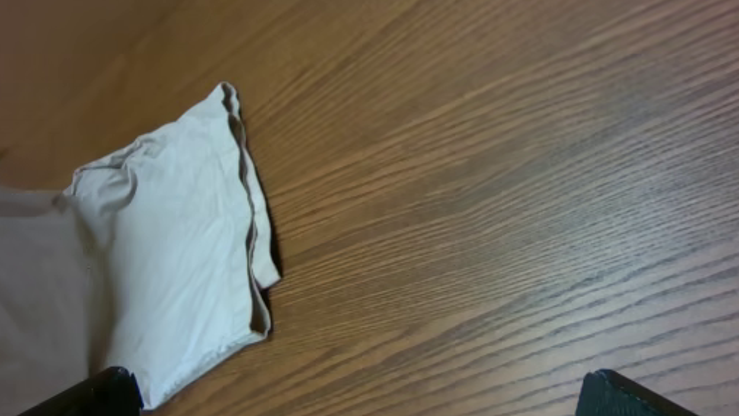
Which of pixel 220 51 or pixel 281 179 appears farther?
pixel 220 51

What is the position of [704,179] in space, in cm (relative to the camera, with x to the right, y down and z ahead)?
(19.3, -1.6, 27.5)

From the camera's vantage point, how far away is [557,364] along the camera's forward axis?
0.29 meters

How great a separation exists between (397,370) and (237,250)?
0.644ft

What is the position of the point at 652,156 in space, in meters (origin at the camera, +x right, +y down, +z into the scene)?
(0.174, -0.032, 0.293)

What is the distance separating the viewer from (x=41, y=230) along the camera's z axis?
21.13 inches

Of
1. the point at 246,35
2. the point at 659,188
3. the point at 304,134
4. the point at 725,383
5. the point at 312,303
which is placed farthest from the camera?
the point at 246,35

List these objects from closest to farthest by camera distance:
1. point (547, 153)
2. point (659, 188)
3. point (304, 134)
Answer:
1. point (659, 188)
2. point (547, 153)
3. point (304, 134)

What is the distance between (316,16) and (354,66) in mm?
93

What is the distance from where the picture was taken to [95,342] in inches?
20.63

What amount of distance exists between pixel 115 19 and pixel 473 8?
550 mm

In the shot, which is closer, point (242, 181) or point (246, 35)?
point (242, 181)

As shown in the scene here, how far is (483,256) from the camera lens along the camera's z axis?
335mm

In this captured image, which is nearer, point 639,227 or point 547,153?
point 639,227

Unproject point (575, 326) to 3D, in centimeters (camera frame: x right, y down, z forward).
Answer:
(12.7, 7.3, 29.1)

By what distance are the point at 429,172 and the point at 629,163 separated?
139 millimetres

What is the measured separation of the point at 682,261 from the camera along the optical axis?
270 millimetres

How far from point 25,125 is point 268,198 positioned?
679mm

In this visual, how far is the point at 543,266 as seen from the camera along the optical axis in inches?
12.23

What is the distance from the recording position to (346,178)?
1.386 feet

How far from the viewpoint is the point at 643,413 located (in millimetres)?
75

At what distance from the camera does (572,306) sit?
11.63 inches

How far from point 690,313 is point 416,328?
170 mm
